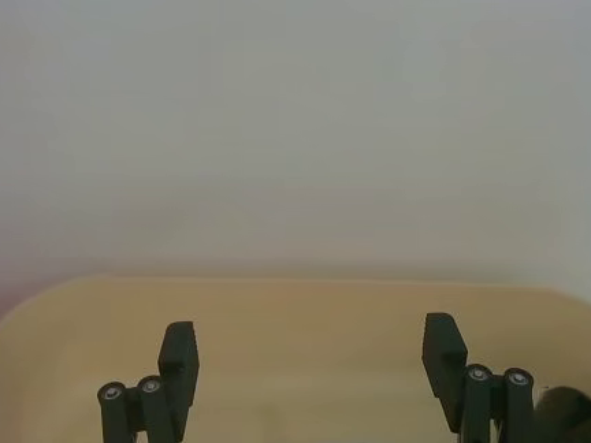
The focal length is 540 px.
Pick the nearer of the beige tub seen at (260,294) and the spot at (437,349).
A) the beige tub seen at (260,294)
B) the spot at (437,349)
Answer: B) the spot at (437,349)
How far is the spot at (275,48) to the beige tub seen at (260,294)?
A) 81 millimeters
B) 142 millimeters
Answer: B) 142 millimeters
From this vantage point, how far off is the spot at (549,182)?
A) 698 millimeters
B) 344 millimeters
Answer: B) 344 millimeters
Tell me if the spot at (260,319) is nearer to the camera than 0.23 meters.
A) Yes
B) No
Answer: B) No
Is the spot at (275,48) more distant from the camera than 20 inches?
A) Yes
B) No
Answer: B) No
